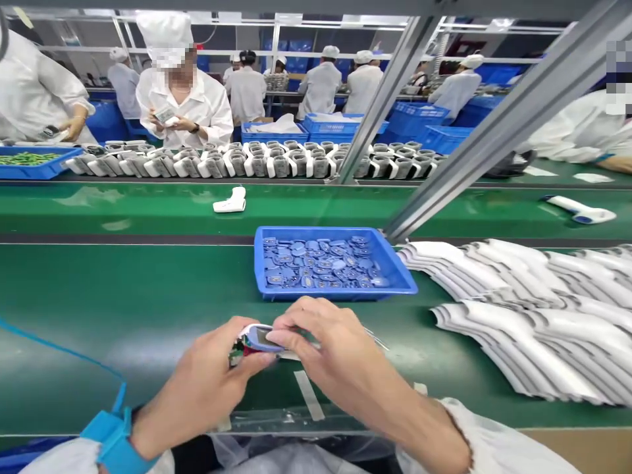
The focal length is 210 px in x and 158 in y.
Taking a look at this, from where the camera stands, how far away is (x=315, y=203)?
3.007 feet

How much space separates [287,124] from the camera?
5.643 feet

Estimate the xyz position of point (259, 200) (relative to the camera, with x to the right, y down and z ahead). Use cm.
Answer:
(-22.9, -20.5, 82.2)

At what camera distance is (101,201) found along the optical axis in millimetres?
935

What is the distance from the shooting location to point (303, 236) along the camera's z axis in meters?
0.466

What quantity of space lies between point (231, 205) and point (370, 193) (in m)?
0.594

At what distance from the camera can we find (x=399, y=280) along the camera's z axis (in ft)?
1.331

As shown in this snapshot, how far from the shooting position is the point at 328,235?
0.485 meters

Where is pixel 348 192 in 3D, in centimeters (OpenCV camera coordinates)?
(11.1, -22.2, 83.9)

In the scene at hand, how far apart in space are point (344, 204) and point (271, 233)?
532 millimetres

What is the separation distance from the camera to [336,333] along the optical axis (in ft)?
0.622

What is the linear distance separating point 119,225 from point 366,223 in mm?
1494

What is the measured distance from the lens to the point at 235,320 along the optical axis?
0.218 m

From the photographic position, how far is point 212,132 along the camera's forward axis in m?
0.917

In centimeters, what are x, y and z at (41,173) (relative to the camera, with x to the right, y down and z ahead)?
(-85.8, -27.4, 42.2)

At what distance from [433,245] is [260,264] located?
341 millimetres
